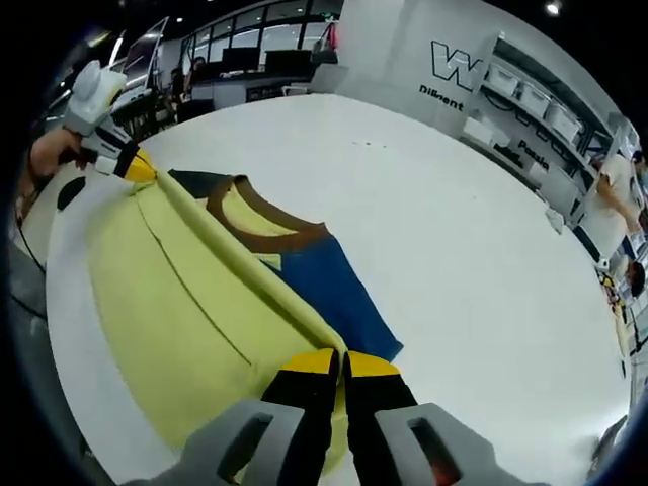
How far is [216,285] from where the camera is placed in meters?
0.137

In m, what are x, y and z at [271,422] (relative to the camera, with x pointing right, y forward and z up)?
(-0.020, 0.048, -0.052)

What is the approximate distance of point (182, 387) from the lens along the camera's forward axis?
87mm

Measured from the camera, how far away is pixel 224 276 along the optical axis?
0.142 meters

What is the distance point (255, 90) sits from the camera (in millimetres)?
1458

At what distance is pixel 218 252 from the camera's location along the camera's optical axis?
15.0 centimetres

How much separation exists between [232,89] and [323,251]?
2.175 metres

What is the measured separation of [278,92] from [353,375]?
2384 mm

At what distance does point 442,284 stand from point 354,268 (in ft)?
0.280

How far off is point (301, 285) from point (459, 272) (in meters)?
0.157

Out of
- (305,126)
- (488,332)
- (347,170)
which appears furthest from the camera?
(305,126)

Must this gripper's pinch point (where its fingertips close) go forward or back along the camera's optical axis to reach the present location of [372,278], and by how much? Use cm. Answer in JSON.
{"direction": "forward", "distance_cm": 4.2}

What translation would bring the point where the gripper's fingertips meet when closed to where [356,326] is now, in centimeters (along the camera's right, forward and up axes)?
(0.2, 0.7, 0.7)

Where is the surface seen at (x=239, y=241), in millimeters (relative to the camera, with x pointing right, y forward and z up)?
(-81, 166, 10)

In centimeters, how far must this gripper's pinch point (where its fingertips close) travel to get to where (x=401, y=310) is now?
4.9

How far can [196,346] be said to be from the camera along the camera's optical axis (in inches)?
4.27

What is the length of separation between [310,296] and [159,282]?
0.414ft

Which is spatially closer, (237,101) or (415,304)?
(415,304)

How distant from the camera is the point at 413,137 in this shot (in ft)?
1.662

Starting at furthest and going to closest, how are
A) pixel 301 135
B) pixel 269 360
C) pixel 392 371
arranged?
1. pixel 301 135
2. pixel 269 360
3. pixel 392 371

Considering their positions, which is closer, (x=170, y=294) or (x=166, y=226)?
(x=170, y=294)

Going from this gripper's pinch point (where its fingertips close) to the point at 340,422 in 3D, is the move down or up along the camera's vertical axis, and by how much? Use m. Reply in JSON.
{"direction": "down", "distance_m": 0.045}

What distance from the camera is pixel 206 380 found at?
0.097 metres

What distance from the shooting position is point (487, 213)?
30.3cm

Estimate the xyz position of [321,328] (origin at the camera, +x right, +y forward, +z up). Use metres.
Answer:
(-0.009, 0.121, -0.045)

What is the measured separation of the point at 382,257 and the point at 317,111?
20.75 inches

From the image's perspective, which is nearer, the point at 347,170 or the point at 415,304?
the point at 415,304
